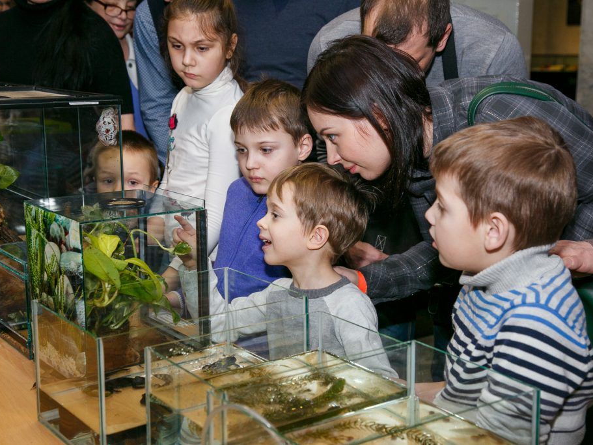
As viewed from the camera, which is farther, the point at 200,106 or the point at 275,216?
the point at 200,106

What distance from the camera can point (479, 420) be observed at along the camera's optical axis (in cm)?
97

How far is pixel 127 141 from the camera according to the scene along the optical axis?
8.23 feet

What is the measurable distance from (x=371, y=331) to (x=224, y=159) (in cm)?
128

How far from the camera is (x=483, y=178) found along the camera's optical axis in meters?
1.25

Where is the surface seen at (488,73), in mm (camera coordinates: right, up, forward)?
(550, 425, 2070)

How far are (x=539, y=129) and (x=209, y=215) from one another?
117cm

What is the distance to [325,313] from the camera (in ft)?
4.18

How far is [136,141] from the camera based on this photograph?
8.27ft

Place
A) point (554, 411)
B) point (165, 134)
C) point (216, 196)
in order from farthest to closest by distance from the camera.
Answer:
point (165, 134), point (216, 196), point (554, 411)

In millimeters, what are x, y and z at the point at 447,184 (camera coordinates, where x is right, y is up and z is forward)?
(271, 69, 1299)

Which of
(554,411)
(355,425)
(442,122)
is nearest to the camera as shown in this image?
(355,425)

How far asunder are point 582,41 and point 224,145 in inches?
103

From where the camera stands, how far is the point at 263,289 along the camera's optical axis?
160cm

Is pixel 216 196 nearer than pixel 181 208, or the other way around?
pixel 181 208

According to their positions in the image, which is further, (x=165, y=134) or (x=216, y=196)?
(x=165, y=134)

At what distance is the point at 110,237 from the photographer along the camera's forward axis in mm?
1461

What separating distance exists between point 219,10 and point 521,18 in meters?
2.49

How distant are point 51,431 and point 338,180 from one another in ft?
2.80

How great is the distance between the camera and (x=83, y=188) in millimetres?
1887

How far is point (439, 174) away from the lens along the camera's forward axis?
132 cm

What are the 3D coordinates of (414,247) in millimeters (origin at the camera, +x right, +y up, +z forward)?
(331, -69, 2019)

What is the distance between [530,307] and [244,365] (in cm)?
48
